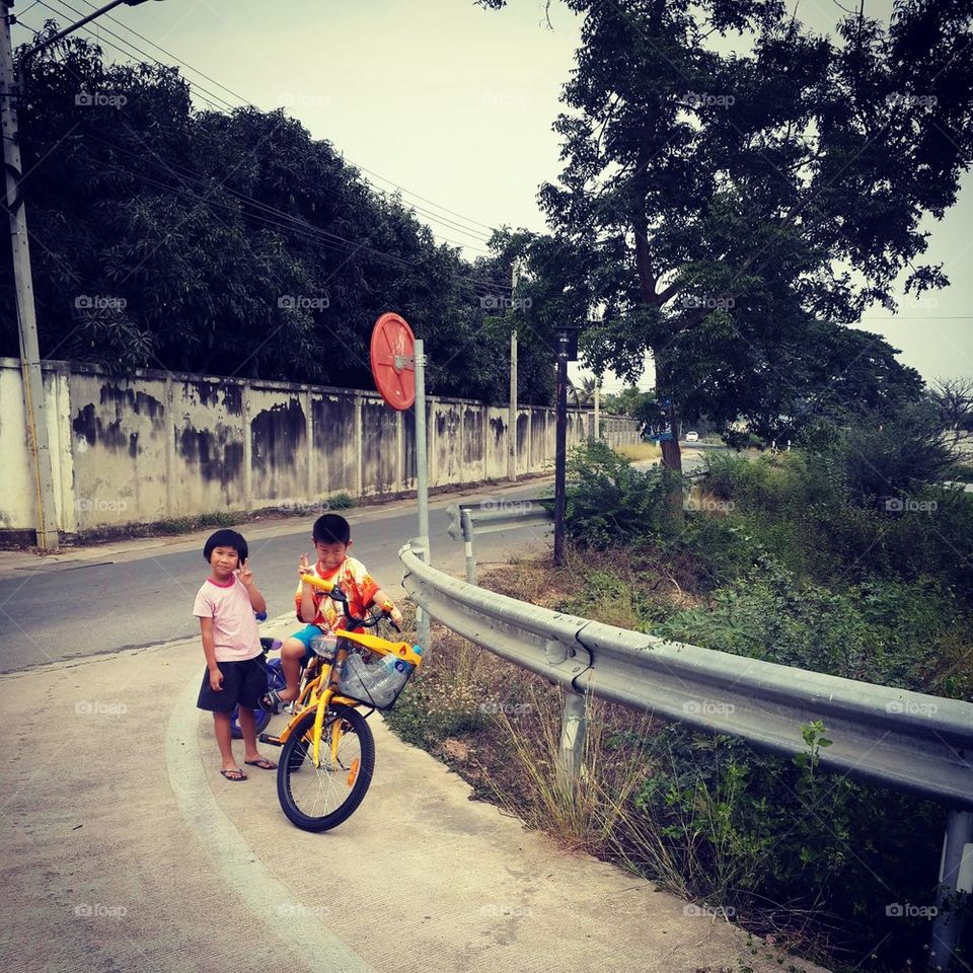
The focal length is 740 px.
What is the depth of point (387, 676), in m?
3.432
